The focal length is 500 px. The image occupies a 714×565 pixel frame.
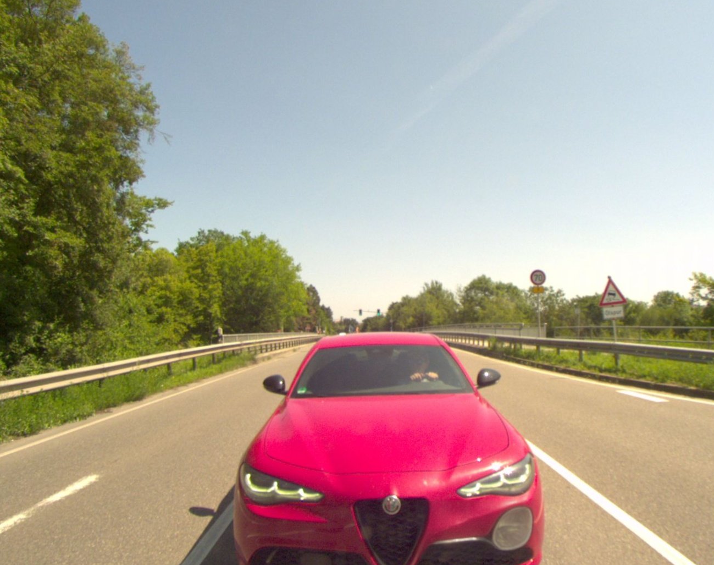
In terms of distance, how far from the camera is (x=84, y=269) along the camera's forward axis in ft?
51.9

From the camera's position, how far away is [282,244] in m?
73.3

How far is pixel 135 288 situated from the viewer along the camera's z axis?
19.1 meters

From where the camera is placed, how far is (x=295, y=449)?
120 inches

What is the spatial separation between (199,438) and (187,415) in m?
2.32

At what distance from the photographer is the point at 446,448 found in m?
2.95

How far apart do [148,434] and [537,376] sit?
10.7 meters

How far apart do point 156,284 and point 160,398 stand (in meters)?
47.4

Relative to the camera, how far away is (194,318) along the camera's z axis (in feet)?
189

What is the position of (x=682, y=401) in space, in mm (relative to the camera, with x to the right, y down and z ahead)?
(6451, 2344, 9394)

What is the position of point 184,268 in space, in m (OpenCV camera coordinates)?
(-20.09, -1.41, 60.49)

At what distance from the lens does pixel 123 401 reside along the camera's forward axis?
1044cm

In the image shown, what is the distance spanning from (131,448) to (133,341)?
1099 cm

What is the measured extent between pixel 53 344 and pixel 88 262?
320 centimetres

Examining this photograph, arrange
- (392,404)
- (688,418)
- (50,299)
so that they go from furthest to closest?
(50,299)
(688,418)
(392,404)

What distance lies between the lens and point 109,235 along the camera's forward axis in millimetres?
14539

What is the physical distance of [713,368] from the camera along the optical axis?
9.31 m

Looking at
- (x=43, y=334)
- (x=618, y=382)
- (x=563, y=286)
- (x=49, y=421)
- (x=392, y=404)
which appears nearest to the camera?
(x=392, y=404)

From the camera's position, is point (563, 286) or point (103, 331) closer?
point (103, 331)

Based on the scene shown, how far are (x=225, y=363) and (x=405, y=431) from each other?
16.5m

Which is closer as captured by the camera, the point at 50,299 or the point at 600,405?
the point at 600,405

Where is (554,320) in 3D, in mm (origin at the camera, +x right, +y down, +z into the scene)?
(30346, 5836, 74488)

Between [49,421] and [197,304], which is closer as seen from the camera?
[49,421]
